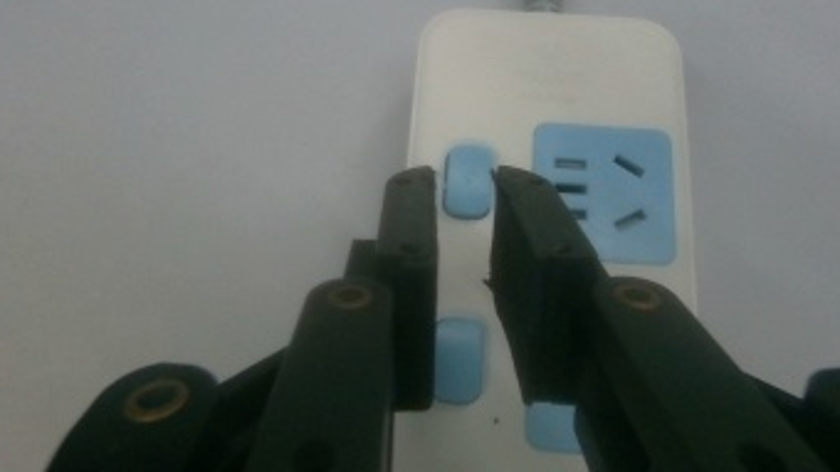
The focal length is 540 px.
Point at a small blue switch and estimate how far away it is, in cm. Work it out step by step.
Position in the image: (468, 186)
Endpoints: (465, 219), (471, 145)
Span in the image = sqrt((471 - 465)**2 + (219 - 145)**2) = 74 px
Actual span ~ 1.9 cm
Depth = focal length * actual span / span in the image = 540 * 1.9 / 74 = 13.9 cm
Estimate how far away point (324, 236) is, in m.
0.161
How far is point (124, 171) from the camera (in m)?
0.169
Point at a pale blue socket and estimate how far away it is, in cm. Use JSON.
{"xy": [604, 196], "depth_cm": 13.1}
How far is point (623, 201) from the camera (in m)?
0.130
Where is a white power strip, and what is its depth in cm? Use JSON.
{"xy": [549, 65], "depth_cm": 14.2}
